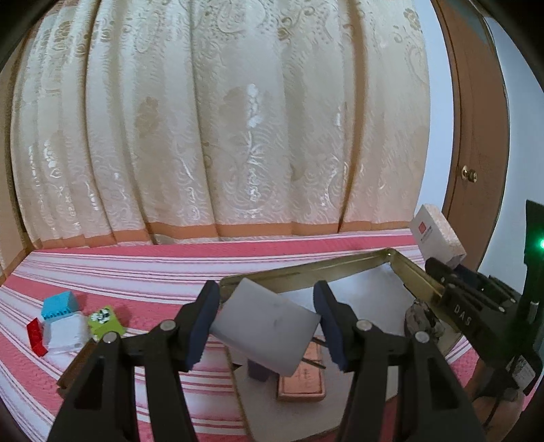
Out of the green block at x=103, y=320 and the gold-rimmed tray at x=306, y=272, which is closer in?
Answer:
the green block
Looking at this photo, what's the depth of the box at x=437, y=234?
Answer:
16 cm
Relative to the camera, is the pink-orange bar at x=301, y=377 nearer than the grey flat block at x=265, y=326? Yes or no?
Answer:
no
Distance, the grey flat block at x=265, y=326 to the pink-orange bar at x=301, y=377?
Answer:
11 cm
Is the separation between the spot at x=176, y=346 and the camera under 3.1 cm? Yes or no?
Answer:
no
